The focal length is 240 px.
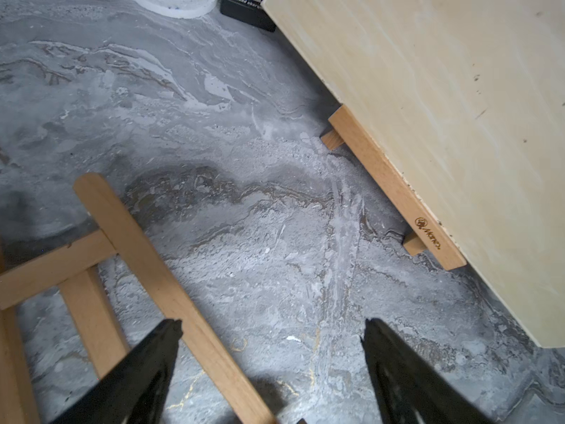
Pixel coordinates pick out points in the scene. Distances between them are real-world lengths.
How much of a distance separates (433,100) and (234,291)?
0.24m

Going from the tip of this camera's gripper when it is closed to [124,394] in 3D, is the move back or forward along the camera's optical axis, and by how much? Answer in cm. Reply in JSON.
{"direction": "back", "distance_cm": 2.8}

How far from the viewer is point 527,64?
17.4 cm

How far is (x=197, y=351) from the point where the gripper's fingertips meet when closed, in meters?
0.10

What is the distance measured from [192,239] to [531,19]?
295 mm

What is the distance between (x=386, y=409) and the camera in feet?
0.28

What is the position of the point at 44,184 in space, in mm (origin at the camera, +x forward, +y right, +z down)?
(176, -184, -20)

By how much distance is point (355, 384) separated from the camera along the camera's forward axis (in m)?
0.24

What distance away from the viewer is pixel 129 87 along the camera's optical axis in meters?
0.21

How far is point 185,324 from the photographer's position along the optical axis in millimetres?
170

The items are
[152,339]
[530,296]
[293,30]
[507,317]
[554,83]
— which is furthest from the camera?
[507,317]

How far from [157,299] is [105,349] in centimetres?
4.6

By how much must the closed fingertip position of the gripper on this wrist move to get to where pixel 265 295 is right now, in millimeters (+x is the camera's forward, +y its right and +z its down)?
(126, -13, 26)

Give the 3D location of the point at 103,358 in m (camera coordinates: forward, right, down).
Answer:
(0.161, -0.122, 0.092)

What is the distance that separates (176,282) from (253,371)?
10.1 centimetres

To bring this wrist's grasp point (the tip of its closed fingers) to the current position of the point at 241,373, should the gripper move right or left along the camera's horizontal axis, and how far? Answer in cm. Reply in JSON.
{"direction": "left", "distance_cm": 2.8}

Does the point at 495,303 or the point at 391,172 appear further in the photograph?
the point at 495,303

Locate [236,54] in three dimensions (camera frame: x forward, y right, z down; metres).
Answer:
(0.260, -0.053, -0.168)

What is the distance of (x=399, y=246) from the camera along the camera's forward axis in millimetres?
295

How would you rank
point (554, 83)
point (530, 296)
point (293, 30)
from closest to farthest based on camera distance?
point (554, 83) < point (293, 30) < point (530, 296)

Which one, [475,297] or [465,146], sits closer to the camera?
[465,146]

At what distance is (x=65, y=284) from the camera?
160 millimetres

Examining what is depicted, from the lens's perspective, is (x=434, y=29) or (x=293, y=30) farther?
(x=293, y=30)

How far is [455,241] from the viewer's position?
0.25m

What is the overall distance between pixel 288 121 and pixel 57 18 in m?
0.23

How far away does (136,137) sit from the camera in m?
0.21

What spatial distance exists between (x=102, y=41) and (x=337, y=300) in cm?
32.7
